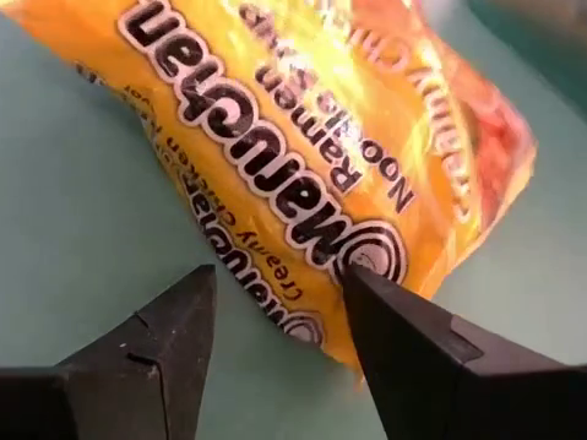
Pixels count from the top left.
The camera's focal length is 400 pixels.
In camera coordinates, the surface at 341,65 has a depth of 10.8 cm.
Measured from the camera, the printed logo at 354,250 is 10.4 cm away.
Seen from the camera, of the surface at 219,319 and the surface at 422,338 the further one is the surface at 219,319.
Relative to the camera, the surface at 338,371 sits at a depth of 11.9 cm.
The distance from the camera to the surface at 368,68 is 11.1 cm.
